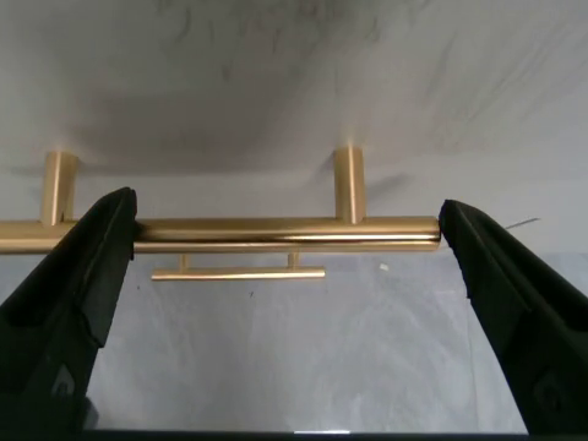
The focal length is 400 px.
Along the camera's viewing axis, the point at (413, 137) is 191 millimeters out.
The point at (402, 406) lies at roughly 516 millimeters from the camera.
For the point at (344, 387) versus the point at (147, 154), the deeper object is the point at (344, 387).
